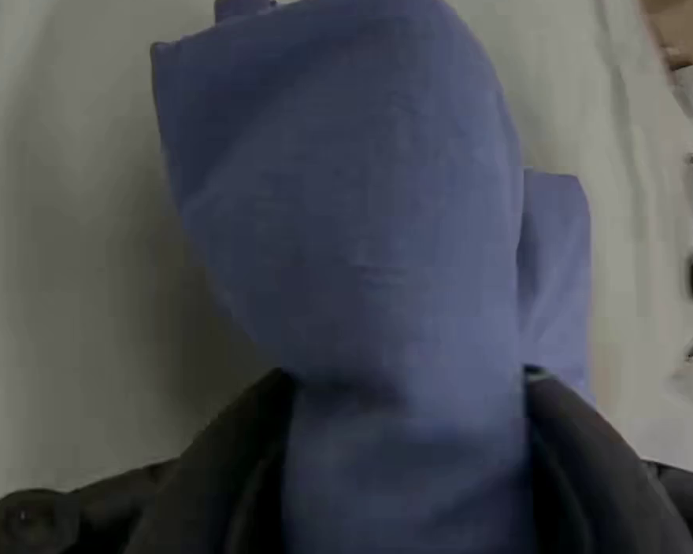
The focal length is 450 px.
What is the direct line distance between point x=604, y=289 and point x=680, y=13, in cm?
approx. 79.0 cm
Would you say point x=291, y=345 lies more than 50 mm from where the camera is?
yes
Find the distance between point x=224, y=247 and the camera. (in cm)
approx. 8.3 cm
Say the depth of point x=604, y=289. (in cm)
approx. 28.3 cm
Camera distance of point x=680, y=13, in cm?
approx. 61.5 cm
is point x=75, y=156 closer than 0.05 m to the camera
no
